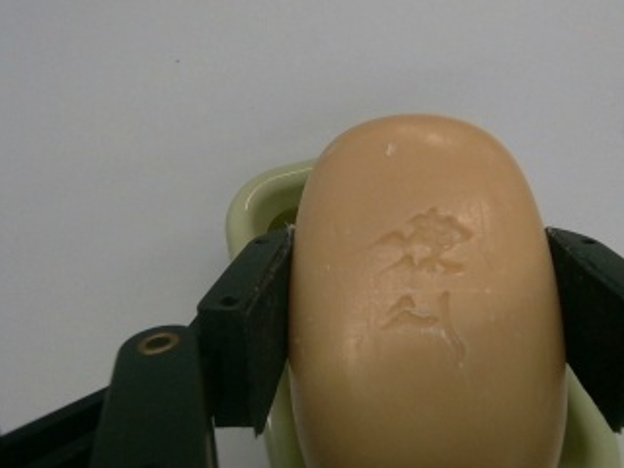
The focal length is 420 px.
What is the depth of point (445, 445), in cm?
6.9
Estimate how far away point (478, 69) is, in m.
0.204
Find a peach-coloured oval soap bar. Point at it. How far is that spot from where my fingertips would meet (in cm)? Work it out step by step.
Where the fingertips would meet: pixel (410, 262), depth ≈ 11.4 cm
Peach-coloured oval soap bar: pixel (428, 342), depth ≈ 7.2 cm
Forward = object depth - fingertip depth = 7.2 - 11.4 = -4.2 cm
Right of the fingertips ≈ 0.0 cm
Down from the fingertips ≈ 1.1 cm
Distance = √(forward² + right² + down²) = √((-4.2)² + 0.0² + 1.1²) = 4.3 cm
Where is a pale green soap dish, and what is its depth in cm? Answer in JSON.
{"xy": [266, 199], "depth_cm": 13.5}
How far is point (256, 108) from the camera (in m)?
0.191
